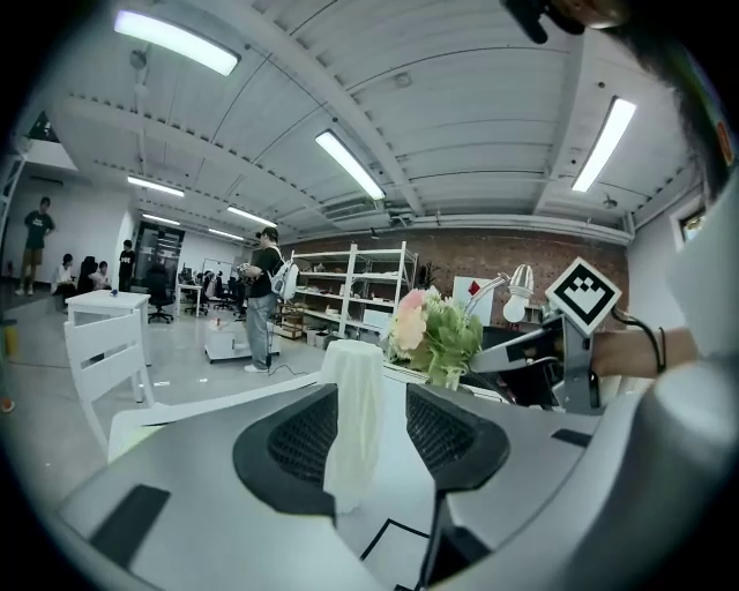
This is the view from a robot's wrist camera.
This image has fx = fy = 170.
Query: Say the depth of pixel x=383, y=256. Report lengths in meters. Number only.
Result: 2.9
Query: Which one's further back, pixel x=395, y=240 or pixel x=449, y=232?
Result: pixel x=395, y=240
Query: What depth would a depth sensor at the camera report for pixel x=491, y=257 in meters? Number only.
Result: 2.4
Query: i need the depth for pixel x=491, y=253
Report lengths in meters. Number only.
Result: 2.4
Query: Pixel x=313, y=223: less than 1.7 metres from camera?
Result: nope
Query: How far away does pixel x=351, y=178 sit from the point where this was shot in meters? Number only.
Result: 2.4
